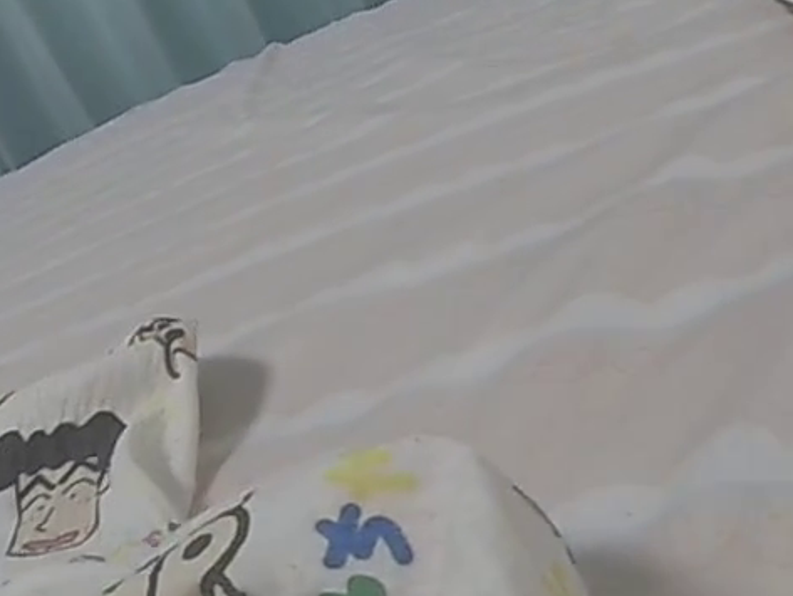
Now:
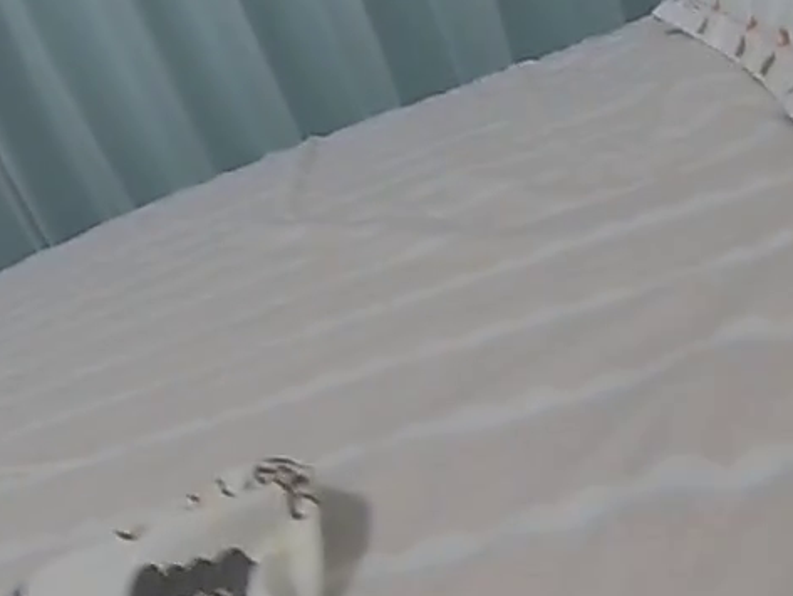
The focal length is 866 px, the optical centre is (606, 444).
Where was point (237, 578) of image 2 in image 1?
[104, 442]
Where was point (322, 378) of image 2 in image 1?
[244, 256]
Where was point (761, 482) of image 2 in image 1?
[686, 317]
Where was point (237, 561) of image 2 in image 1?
[106, 424]
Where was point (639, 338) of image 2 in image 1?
[570, 188]
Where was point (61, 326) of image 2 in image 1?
[10, 239]
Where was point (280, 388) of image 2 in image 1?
[202, 269]
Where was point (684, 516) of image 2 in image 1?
[596, 356]
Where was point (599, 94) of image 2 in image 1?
out of view
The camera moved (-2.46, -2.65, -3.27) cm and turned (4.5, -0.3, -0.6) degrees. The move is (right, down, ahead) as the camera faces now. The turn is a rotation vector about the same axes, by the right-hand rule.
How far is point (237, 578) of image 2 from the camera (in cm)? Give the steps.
In image 1: (104, 442)
Lens distortion: too large to triangulate
Depth by eye ~ 26.3 cm
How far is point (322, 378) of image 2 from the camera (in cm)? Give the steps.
In image 1: (244, 256)
Lens distortion: too large to triangulate
Depth by eye ~ 42.4 cm
